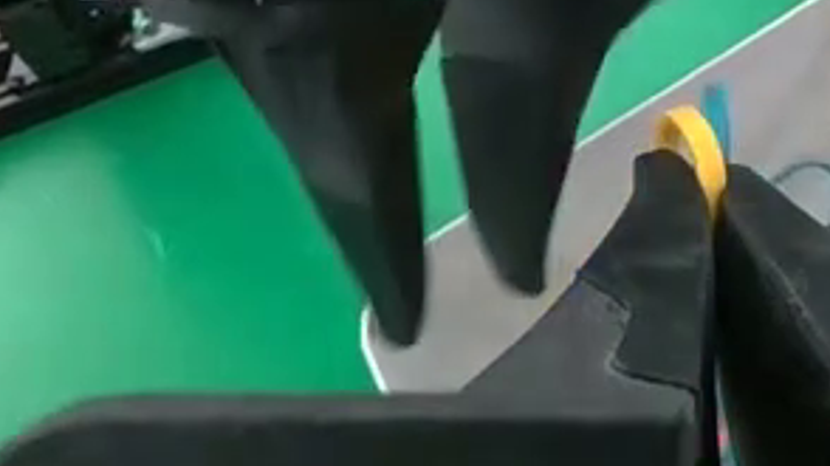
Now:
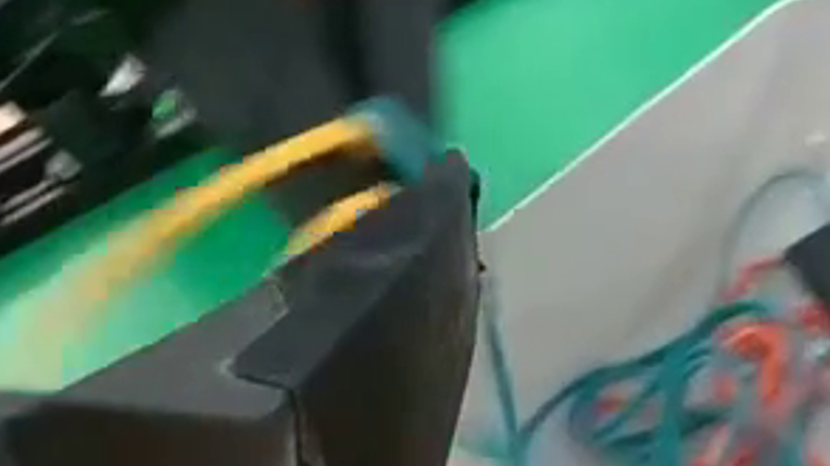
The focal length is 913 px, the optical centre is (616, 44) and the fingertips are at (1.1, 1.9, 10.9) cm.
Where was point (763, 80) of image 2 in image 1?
[804, 64]
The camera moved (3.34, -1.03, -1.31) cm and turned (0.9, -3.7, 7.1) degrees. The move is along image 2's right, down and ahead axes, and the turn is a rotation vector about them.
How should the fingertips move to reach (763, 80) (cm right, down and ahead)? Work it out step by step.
In image 1: (804, 64)
Lens distortion: small
Corrected for the turn = (804, 64) rotated by (-0.9, 3.7, -7.1) degrees = (868, 51)
Shift in x = 868 − 763 = 105 px
Pixels from centre = 868 − 616 = 252 px
Depth = (focal length × move right − pixels from centre × move ahead) ÷ shift = (913 × 3.34 − 252 × (-1.31)) ÷ 105 = (3049.42 − (-330.12)) ÷ 105 = 3379.54 ÷ 105 = 32.2 cm
Right of the camera = (x − centre x) × depth ÷ focal length = (763 − 616) × 32.2 ÷ 913 = 5.2 cm
Down from the camera = (y − centre y) × depth ÷ focal length = (80 − 44) × 32.2 ÷ 913 = 1.3 cm
From the fingertips = (right, down, depth) − fingertips = (5.2, 1.3, 32.2) − (1.1, 1.9, 10.9) = (4.1, -0.6, 21.3) cm
Between the fingers? no
